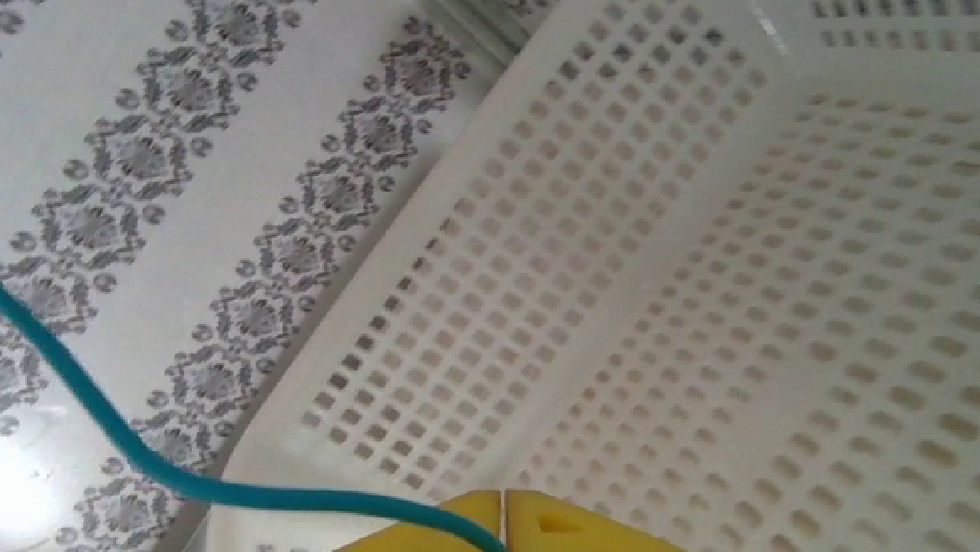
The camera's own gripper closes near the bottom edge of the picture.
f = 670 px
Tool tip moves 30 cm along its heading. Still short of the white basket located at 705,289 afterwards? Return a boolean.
False
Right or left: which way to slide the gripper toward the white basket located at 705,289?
Right.
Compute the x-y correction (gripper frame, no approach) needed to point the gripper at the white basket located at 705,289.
Right: 8.8 cm; down: 5.2 cm.
